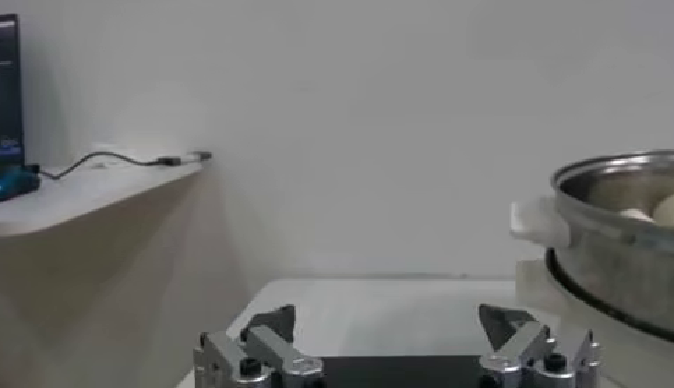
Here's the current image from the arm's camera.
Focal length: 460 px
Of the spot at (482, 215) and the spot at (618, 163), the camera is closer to the spot at (618, 163).
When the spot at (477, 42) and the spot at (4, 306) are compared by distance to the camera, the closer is the spot at (477, 42).
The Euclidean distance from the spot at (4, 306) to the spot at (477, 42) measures one hundred eight centimetres.
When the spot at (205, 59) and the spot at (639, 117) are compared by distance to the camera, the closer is the spot at (639, 117).
